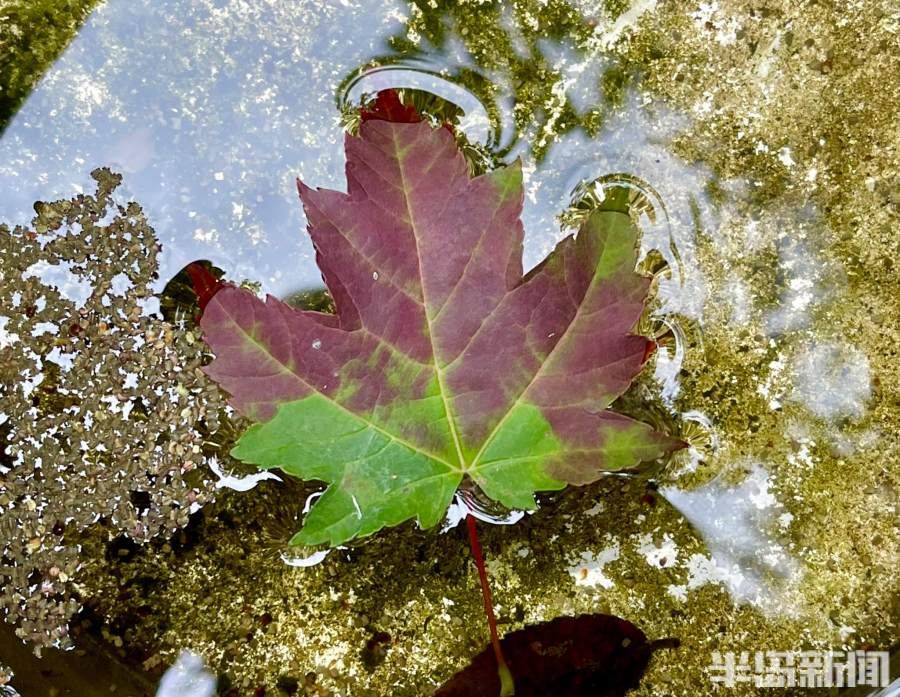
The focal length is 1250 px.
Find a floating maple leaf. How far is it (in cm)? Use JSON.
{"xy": [437, 344], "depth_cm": 23.8}
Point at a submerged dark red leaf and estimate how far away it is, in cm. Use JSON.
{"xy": [562, 660], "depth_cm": 27.8}
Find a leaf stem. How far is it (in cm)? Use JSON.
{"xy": [490, 610], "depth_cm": 26.8}
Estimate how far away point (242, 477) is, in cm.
28.8
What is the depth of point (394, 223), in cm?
23.3
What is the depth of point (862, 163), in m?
0.287
